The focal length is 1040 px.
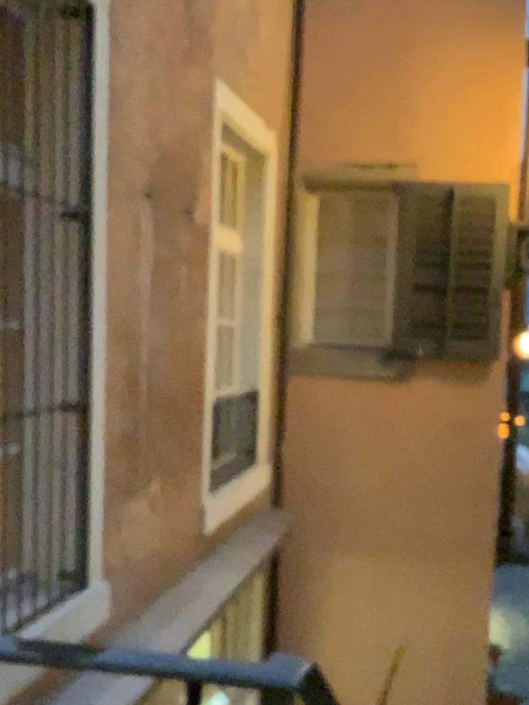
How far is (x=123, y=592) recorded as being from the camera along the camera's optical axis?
14.5ft

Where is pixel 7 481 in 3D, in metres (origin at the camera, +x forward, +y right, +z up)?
(3.27, -0.81, -0.41)

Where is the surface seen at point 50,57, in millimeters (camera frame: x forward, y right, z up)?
(3559, -707, 972)

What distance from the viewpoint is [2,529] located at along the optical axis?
3.25m

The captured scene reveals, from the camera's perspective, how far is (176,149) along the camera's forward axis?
4932mm

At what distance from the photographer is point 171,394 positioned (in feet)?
16.3

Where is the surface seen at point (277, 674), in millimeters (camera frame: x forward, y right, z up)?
(1150, 14, -363)

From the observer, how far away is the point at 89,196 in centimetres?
389

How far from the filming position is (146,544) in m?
4.69

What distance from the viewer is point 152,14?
14.7 feet

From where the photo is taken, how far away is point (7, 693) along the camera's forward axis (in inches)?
130

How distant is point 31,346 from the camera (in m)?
3.44
